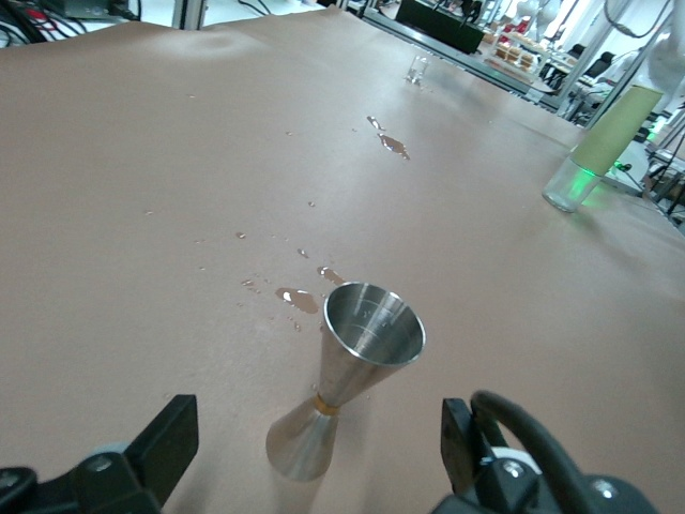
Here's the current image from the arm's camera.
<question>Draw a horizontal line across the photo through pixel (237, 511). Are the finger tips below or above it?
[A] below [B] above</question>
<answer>B</answer>
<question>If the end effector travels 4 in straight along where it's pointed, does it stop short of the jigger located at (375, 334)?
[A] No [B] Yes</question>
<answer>A</answer>
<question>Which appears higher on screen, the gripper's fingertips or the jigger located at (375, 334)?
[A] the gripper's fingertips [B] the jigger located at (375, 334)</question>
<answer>B</answer>
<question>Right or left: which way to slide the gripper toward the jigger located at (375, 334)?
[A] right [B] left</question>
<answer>A</answer>
